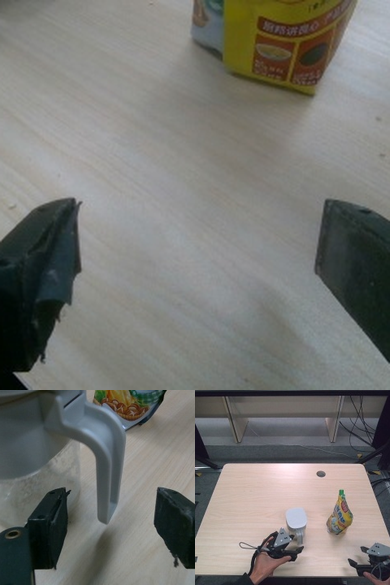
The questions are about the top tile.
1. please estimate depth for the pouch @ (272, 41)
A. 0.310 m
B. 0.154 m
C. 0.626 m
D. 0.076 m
B
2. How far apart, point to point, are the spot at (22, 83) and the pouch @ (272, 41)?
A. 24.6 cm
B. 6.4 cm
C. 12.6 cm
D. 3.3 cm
C
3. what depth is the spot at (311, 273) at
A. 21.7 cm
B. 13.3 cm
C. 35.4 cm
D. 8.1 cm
B
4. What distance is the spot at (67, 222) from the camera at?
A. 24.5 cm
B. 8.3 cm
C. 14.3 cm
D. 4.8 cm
B
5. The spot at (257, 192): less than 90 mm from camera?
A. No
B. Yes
A
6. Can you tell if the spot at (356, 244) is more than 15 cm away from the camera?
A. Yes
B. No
B
